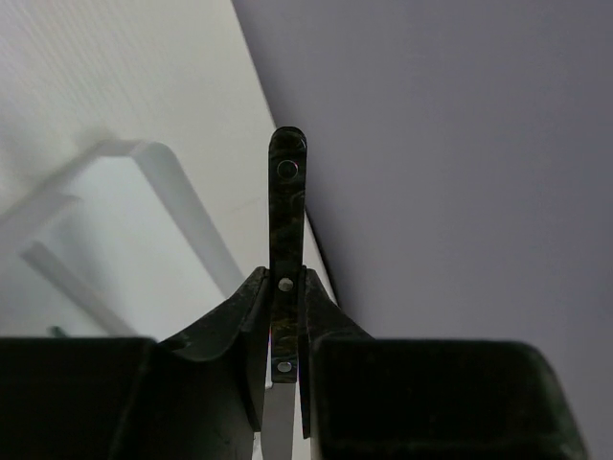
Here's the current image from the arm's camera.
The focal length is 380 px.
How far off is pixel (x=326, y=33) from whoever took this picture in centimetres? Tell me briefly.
The camera is separated from pixel (x=326, y=33) by 28.2 centimetres.
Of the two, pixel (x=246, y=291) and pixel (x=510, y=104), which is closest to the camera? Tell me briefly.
Weighing pixel (x=246, y=291) against pixel (x=510, y=104) for camera distance, the nearer is pixel (x=246, y=291).
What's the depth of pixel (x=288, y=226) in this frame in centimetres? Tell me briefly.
In camera coordinates, pixel (x=288, y=226) has a depth of 13.0 centimetres.
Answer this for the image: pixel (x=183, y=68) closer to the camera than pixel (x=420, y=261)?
Yes
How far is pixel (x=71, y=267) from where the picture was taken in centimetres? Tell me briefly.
The depth of pixel (x=71, y=267) is 19.8 centimetres.
